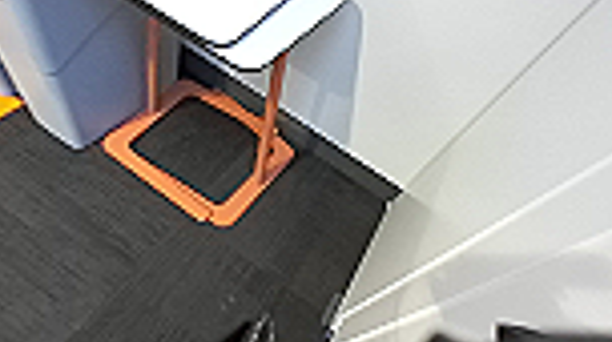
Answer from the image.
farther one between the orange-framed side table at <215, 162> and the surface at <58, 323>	the orange-framed side table at <215, 162>
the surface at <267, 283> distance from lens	107cm
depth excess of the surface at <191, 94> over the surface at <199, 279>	38cm
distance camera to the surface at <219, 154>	129cm
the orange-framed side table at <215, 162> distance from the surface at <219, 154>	4cm
